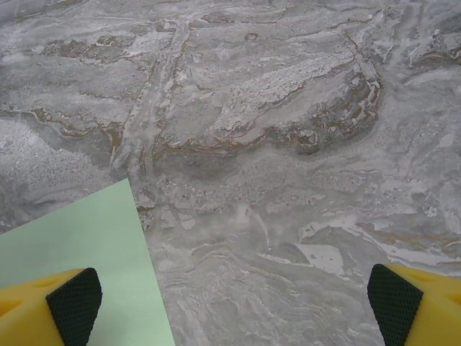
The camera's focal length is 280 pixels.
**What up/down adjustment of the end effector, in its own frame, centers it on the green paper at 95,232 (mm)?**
79 down

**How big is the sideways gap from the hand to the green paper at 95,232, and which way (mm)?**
119 to the left

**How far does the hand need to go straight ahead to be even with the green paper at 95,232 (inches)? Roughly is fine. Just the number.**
5

